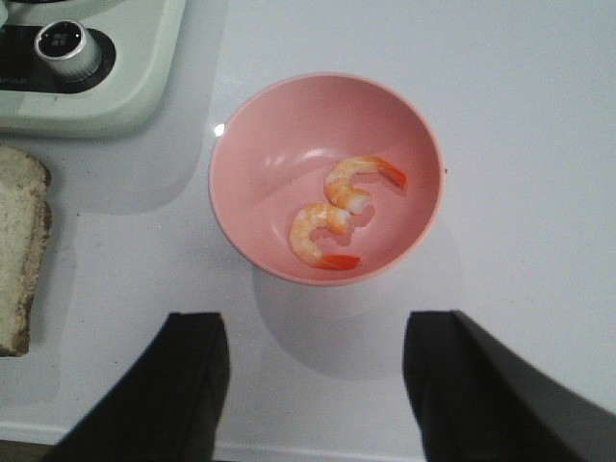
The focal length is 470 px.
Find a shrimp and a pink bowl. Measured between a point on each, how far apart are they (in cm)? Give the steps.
Shrimp: pixel (315, 216), depth ~ 31.5 cm
Pink bowl: pixel (313, 120), depth ~ 32.0 cm
Gap in the image plane ~ 6.4 cm
Depth gap = 32.0 - 31.5 = 0.5 cm
Total distance = sqrt(gap in the image plane**2 + depth gap**2) = sqrt(6.4**2 + 0.5**2) = 6.4 cm
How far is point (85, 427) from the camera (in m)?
0.076
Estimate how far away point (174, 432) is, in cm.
7.6
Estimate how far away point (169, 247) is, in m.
0.328
